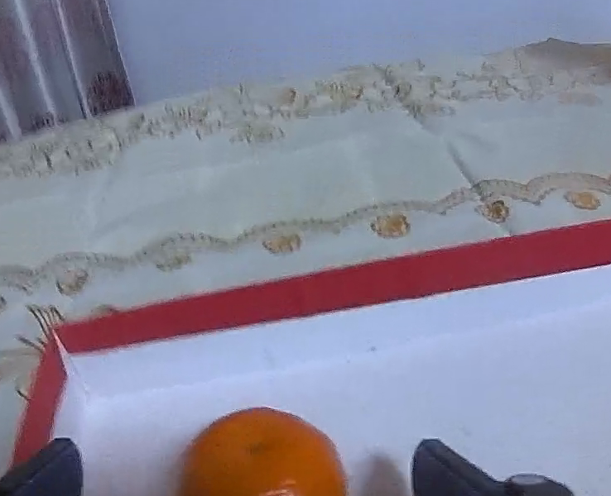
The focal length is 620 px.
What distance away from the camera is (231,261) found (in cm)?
28.9

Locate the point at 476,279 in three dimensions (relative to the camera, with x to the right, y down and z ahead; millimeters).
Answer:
(62, 10, 216)

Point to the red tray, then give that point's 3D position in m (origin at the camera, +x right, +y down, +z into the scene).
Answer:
[398,269], at (0.032, 0.007, 0.213)

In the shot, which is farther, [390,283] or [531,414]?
[390,283]

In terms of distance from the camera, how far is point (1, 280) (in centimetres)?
30.2

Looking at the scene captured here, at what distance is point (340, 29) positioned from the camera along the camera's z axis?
3.444 feet

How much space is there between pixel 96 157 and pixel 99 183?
0.147 ft

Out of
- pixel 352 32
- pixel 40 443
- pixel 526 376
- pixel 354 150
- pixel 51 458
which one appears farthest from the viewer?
pixel 352 32

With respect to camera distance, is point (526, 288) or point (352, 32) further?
point (352, 32)

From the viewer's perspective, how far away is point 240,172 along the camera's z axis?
1.208 ft

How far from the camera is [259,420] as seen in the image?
15.8 cm

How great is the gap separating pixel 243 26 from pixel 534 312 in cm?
98.6

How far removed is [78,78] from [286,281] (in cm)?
110.7

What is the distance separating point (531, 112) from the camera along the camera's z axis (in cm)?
40.6

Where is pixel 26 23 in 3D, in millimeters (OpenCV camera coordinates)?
(-501, -424, 1000)

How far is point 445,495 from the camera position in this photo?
12.1 cm

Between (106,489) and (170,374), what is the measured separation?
4.9 centimetres

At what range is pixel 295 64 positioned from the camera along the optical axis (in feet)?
3.632
